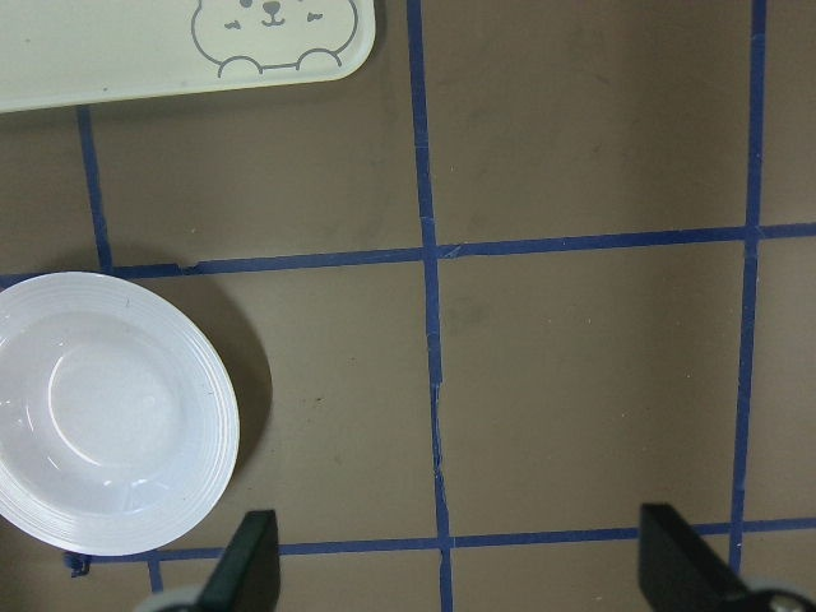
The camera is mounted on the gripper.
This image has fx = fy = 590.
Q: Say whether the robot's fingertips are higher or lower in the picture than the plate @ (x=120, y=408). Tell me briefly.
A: The robot's fingertips are lower in the picture.
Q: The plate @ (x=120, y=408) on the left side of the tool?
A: Yes
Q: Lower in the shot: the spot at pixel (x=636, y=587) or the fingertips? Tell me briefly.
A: In the shot, the spot at pixel (x=636, y=587) appears lower than the fingertips.
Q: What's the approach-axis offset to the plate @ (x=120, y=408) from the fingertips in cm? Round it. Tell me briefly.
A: I'd say 30 cm.
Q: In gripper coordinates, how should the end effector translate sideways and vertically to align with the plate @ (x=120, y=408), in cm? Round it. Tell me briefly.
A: Move the gripper 24 cm left and 6 cm down.
